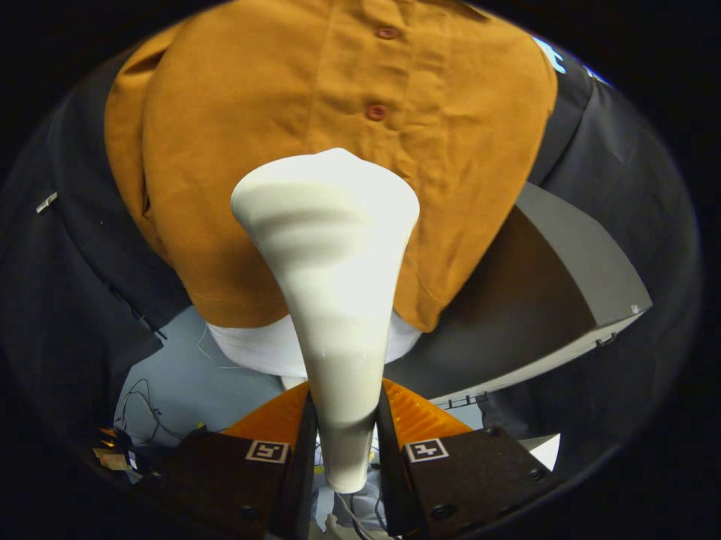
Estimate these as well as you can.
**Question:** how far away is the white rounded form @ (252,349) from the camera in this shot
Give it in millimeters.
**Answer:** Its depth is about 311 mm.

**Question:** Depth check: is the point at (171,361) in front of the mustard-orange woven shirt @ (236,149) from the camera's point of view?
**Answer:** no

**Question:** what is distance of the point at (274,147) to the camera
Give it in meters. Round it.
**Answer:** Its depth is about 0.15 m.

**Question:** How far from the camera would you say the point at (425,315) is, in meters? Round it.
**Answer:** Estimated at 0.30 m.

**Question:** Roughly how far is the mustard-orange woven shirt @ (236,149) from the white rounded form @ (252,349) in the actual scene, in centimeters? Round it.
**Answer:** The distance is about 29 cm.

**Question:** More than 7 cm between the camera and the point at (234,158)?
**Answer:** yes

